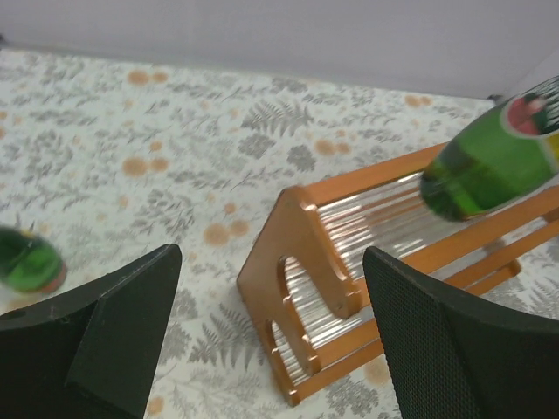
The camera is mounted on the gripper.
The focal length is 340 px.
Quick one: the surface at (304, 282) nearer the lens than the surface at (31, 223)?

yes

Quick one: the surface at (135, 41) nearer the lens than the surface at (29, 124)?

no

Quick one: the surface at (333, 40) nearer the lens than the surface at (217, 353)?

no

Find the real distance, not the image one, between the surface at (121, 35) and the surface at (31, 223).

15.6 inches

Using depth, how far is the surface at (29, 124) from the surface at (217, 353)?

19.1 inches

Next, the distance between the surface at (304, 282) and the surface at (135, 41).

23.0 inches

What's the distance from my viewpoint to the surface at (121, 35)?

25.7 inches

